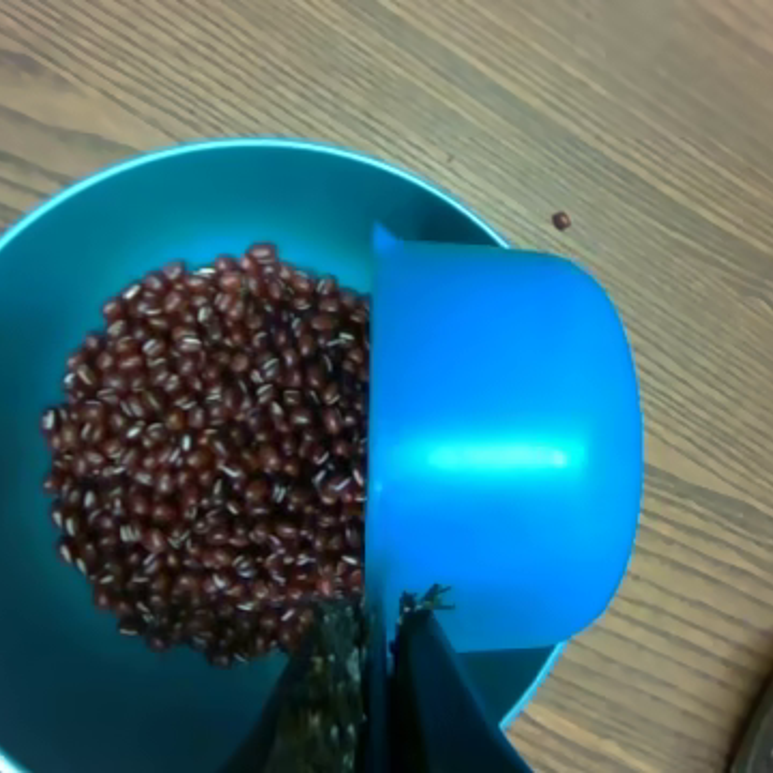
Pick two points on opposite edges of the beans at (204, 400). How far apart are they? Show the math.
Real size ≈ 11.4 cm
Edge pixels: (197, 649), (209, 264)
Apparent size = √((209 - 197)² + (649 - 264)²) = 385 px
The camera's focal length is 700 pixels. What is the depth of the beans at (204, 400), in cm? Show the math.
Distance = focal length × real size / apparent size = 700 × 11.4 / 385 = 20.7 cm
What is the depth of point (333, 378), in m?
0.217
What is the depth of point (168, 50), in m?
0.256
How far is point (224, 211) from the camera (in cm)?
19.3
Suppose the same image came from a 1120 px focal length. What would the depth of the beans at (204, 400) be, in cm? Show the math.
Distance = focal length × real size / apparent size = 1120 × 11.4 / 385 = 33.2 cm
